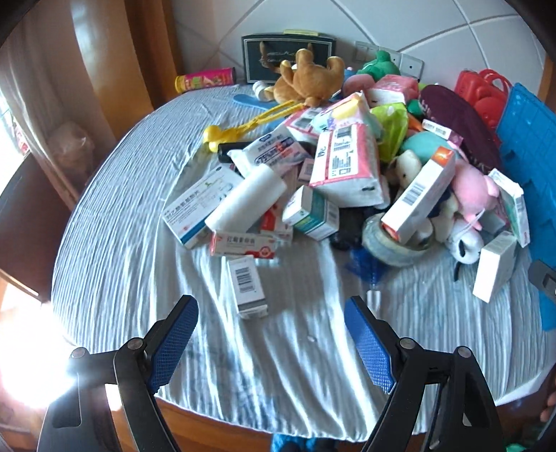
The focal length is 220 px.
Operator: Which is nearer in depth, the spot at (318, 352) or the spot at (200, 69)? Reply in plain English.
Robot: The spot at (318, 352), I think.
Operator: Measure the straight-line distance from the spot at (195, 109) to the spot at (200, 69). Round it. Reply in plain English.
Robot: About 33 cm.
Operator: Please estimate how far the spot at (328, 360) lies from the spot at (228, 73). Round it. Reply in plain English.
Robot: Around 77 cm, point to point.
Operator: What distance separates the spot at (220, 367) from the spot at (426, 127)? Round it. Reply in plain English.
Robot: Straight line: 47 cm.
